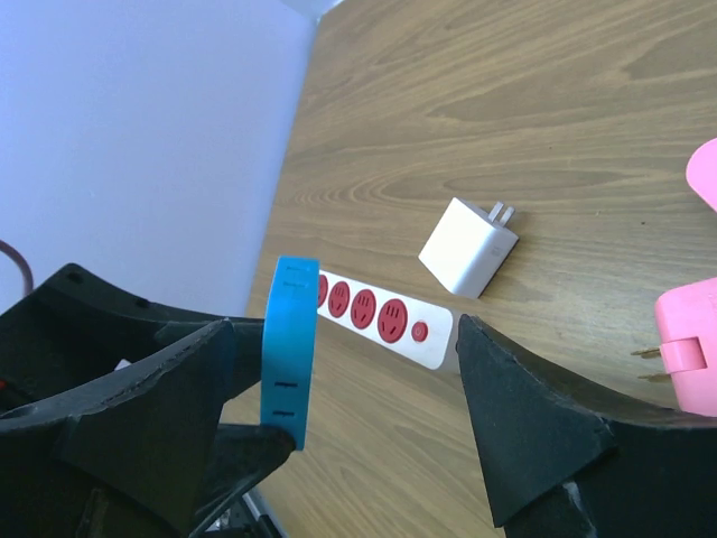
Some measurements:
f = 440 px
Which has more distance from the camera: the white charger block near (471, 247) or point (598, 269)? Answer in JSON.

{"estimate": "white charger block near (471, 247)"}

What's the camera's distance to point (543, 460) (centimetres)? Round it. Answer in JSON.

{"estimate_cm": 8}

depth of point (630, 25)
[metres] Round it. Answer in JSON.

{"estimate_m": 0.28}

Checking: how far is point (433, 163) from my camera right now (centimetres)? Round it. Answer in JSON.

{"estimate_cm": 41}

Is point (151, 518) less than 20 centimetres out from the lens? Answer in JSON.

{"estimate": true}

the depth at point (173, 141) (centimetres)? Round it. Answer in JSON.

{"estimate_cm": 69}

